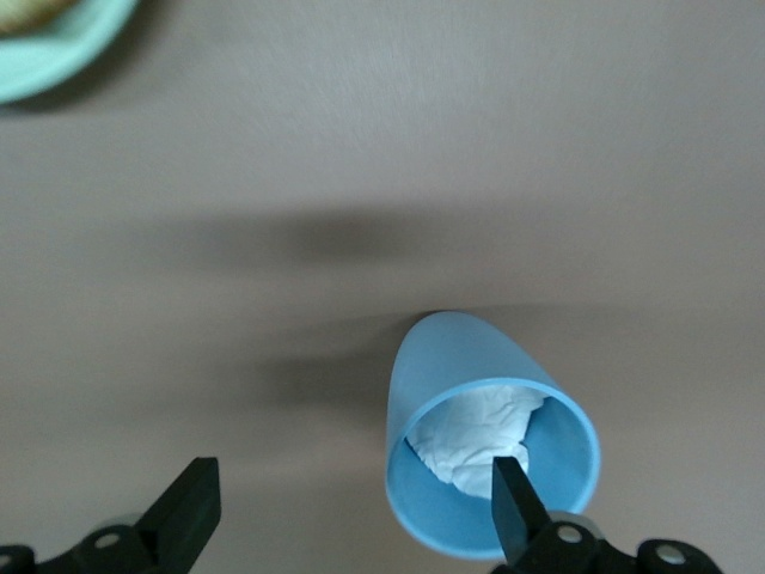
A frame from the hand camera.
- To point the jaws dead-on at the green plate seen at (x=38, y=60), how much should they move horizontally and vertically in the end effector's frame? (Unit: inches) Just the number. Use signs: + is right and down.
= -5.5, -6.2
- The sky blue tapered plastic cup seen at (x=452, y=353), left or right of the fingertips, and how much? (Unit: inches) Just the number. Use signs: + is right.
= 1.5
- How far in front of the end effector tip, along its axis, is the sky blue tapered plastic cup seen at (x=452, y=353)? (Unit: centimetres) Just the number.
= 3.1
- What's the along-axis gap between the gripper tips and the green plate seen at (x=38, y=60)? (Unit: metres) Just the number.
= 0.047
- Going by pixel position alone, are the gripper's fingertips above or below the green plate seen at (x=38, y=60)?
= below
